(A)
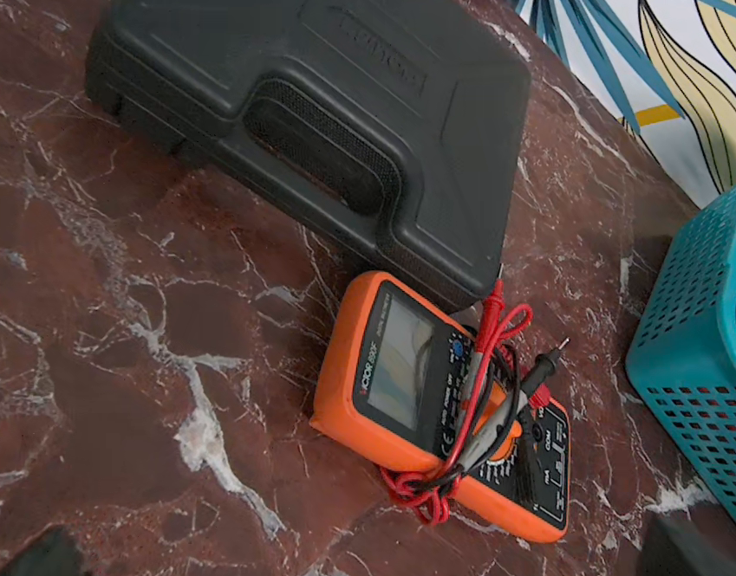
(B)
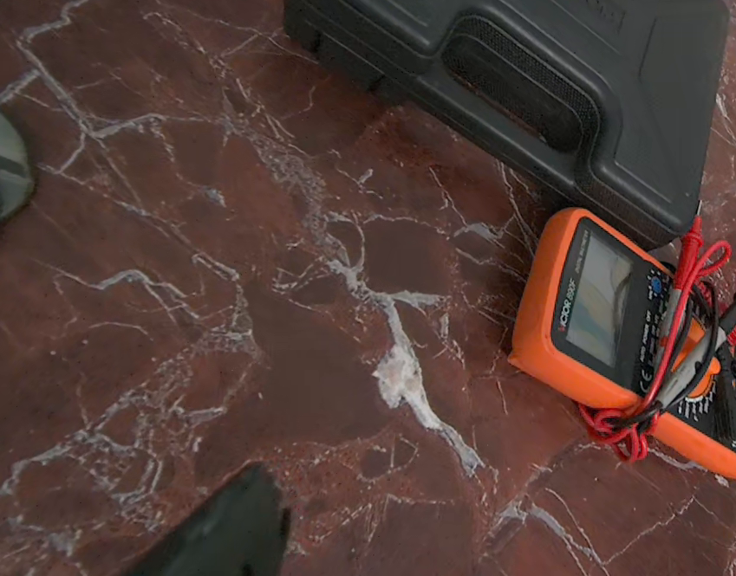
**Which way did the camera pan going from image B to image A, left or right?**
right

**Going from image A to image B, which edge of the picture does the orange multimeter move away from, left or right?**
left

